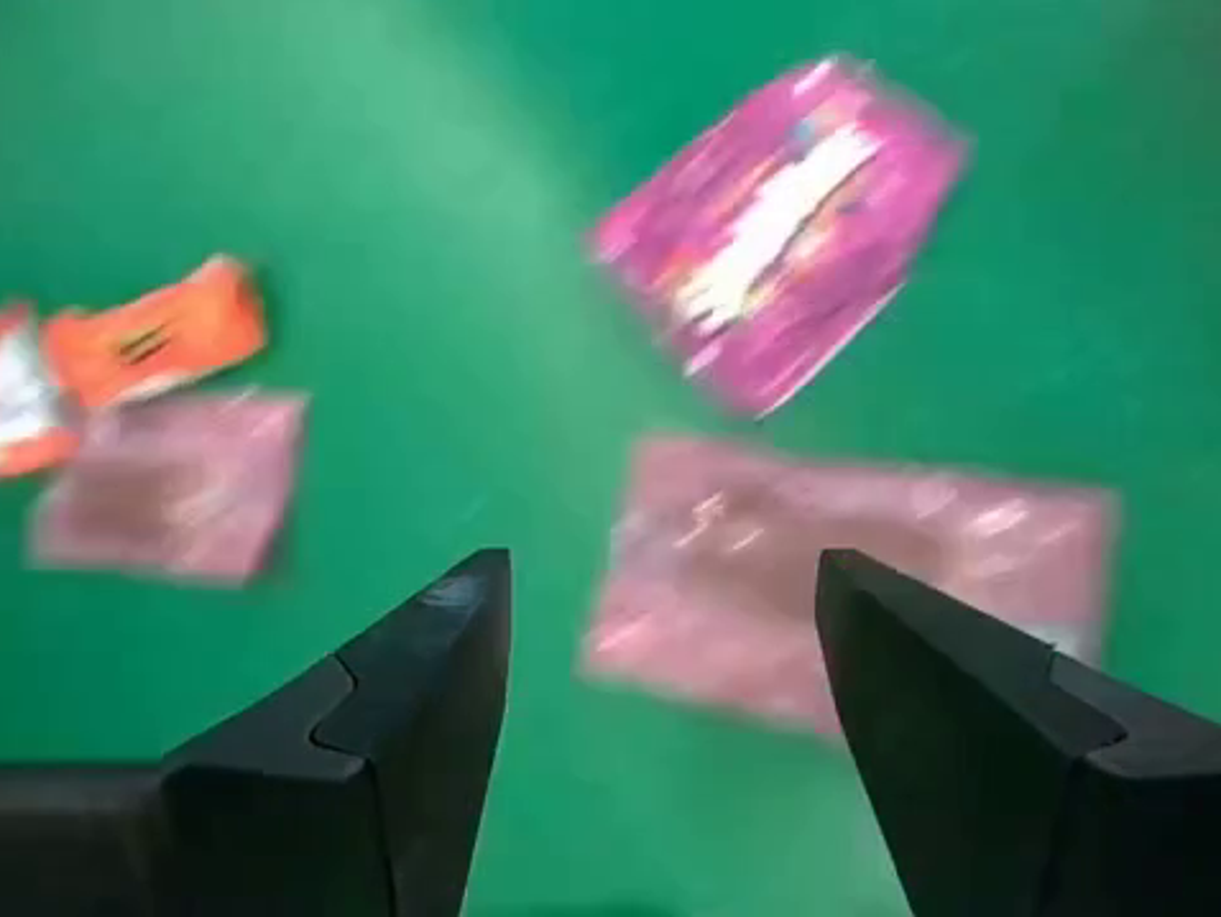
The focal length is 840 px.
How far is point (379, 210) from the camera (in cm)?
26.9
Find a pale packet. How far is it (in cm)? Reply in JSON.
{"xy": [744, 565], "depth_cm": 20.3}
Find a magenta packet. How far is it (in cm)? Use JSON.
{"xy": [777, 228], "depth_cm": 20.6}
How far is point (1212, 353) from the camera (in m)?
0.177
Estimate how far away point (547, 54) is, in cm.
25.4
